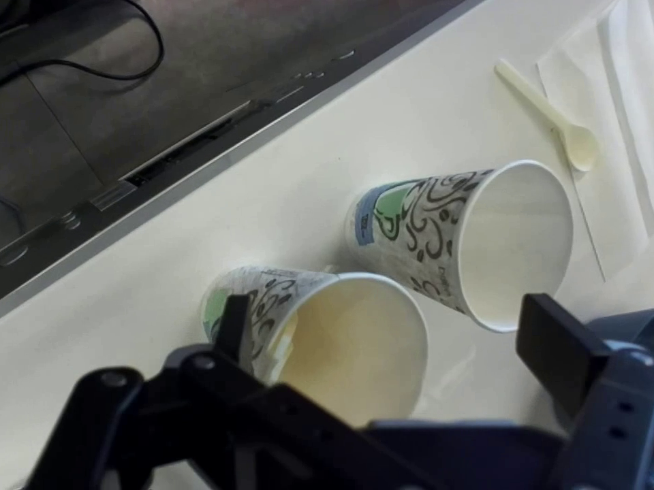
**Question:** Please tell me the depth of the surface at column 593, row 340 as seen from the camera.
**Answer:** 0.132 meters.

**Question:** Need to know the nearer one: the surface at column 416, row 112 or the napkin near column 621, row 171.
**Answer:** The surface at column 416, row 112.

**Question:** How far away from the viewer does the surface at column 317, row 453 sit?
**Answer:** 0.080 meters.

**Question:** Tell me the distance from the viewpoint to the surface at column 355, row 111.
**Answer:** 0.329 meters.

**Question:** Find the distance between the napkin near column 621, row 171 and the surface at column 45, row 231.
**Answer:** 0.504 meters.

